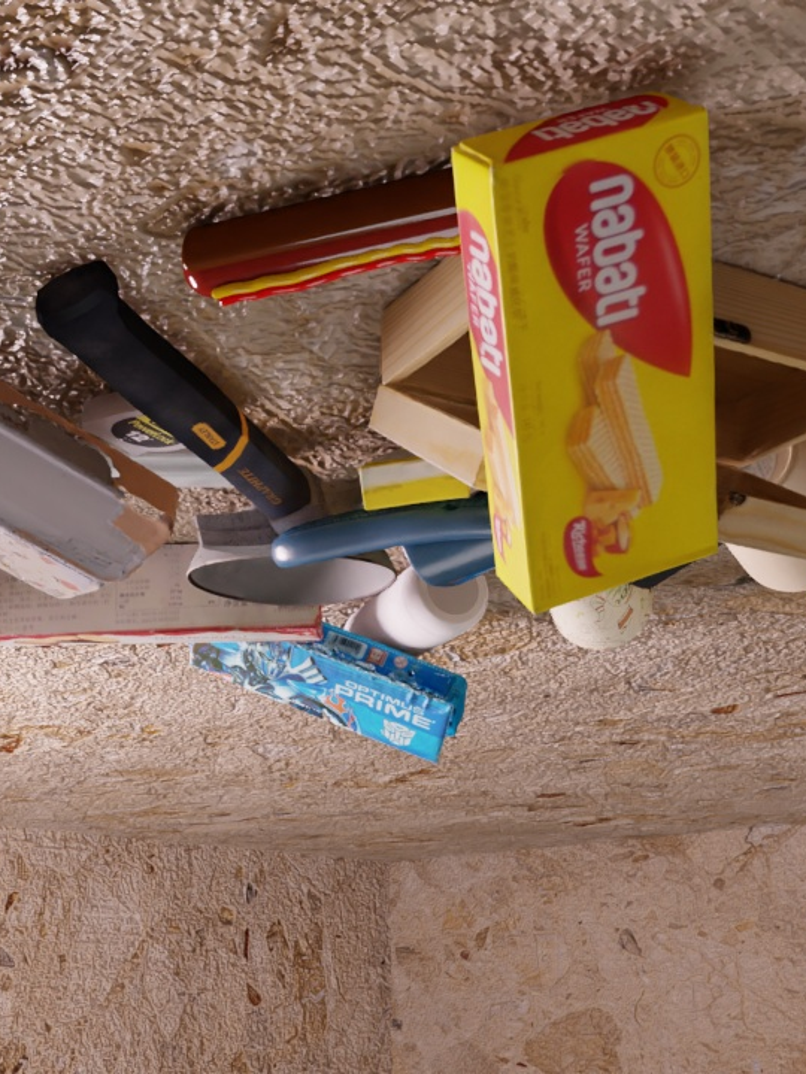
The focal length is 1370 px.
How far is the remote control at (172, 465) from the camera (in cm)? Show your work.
Edge pixels: (126, 453), (231, 488)
True size across the line of sight ≈ 7.2 cm
Size in the image = √((231 - 126)² + (488 - 453)²) = 111 px
Distance from the camera = focal length · true size / size in the image = 1370 · 7.2 / 111 = 88.9 cm
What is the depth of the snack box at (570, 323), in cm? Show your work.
Edge pixels: (576, 108), (625, 584)
True size across the line of sight ≈ 19.8 cm
Size in the image = √((625 - 576)² + (584 - 108)²) = 479 px
Distance from the camera = focal length · true size / size in the image = 1370 · 19.8 / 479 = 56.6 cm
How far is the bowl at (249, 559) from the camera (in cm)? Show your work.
Edge pixels: (198, 545), (391, 583)
True size across the line of sight ≈ 14.3 cm
Size in the image = √((391 - 198)² + (583 - 545)²) = 197 px
Distance from the camera = focal length · true size / size in the image = 1370 · 14.3 / 197 = 99.4 cm
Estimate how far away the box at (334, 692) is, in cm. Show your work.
Edge pixels: (199, 643), (449, 737)
True size across the line of sight ≈ 22.8 cm
Size in the image = √((449 - 199)² + (737 - 643)²) = 267 px
Distance from the camera = focal length · true size / size in the image = 1370 · 22.8 / 267 = 117.0 cm
